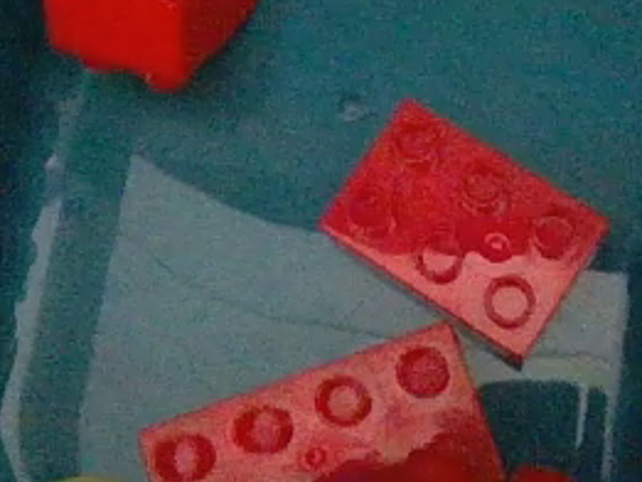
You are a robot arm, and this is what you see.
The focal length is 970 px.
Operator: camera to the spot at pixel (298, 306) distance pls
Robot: 208 mm
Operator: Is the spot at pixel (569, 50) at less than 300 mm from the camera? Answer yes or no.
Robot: yes
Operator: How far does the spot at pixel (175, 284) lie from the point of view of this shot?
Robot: 214 mm
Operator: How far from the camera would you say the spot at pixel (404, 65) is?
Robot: 214 mm
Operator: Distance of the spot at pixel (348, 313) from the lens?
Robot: 205 mm
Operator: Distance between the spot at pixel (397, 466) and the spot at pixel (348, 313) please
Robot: 42 mm
